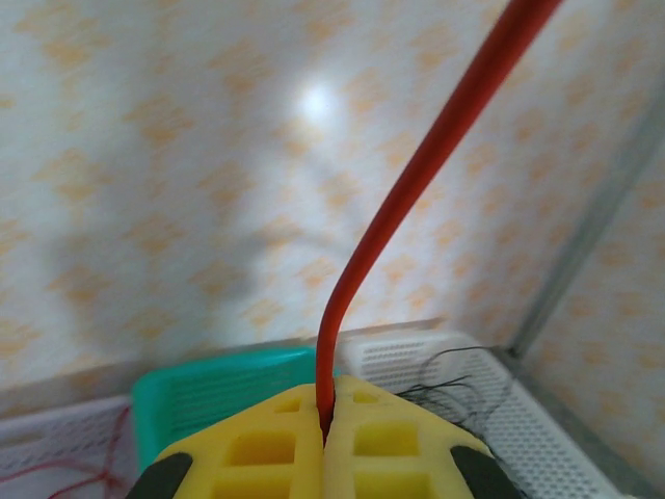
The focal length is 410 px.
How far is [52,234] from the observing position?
395 mm

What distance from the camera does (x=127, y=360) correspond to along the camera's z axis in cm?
51.0

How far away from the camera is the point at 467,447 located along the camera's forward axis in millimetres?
62

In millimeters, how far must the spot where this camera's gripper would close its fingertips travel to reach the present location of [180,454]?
40

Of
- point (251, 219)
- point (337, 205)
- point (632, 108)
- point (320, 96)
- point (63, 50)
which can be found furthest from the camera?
point (632, 108)

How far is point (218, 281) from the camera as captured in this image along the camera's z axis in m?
0.508

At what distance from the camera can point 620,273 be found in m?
0.753

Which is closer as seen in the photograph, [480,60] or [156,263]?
[480,60]

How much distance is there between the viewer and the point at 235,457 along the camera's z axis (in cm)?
6.5

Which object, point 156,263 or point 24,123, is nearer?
point 24,123

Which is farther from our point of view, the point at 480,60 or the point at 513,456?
the point at 513,456

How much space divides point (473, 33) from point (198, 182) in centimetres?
35.9

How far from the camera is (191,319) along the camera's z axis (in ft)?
1.711

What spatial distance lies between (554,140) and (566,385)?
524mm

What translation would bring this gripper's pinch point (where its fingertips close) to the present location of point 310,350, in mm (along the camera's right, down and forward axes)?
(-27, 113, 507)

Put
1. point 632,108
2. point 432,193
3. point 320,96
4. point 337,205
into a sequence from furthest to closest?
point 632,108
point 432,193
point 337,205
point 320,96

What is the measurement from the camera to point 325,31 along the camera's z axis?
404mm

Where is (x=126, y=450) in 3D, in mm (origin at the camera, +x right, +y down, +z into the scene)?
(-251, 249, 505)

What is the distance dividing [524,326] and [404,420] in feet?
3.110

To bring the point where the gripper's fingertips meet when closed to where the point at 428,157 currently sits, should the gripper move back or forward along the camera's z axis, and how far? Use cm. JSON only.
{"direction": "back", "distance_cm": 4.0}

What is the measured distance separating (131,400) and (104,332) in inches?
3.54

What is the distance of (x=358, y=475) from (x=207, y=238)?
0.440 metres

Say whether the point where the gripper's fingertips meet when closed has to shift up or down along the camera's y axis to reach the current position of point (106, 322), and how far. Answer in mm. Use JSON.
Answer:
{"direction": "down", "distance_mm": 49}

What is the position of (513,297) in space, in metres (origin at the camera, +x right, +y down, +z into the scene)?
(0.385, 0.098, 0.840)

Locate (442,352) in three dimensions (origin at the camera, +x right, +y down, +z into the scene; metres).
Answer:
(0.204, 0.182, 0.727)

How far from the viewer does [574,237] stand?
80.1 centimetres

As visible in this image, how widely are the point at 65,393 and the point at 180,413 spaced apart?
138mm
